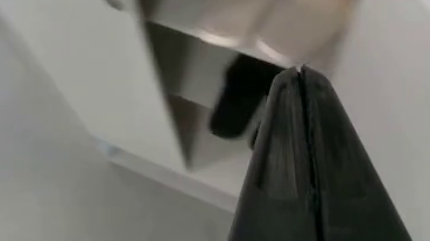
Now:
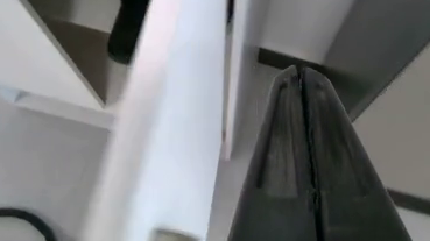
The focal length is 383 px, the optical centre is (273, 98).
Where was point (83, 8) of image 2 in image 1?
[190, 86]
